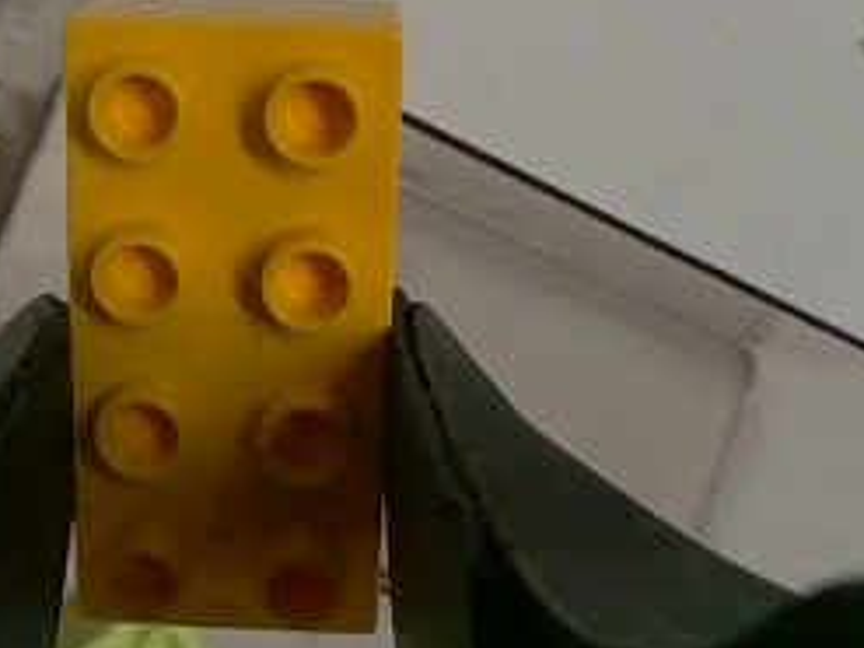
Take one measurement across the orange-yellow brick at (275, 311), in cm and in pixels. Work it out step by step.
Real size: about 3.1 cm
Edges: (75, 311), (390, 311)
Size in pixels = 390 - 75 = 315 px
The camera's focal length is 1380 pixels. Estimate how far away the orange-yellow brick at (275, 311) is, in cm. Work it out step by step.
Distance = focal length * real size / size in pixels = 1380 * 3.1 / 315 = 13.6 cm
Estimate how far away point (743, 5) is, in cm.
35.4
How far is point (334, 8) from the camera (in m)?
0.143
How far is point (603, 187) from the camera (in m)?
0.337
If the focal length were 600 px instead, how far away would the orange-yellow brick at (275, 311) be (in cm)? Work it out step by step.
Distance = focal length * real size / size in pixels = 600 * 3.1 / 315 = 5.9 cm
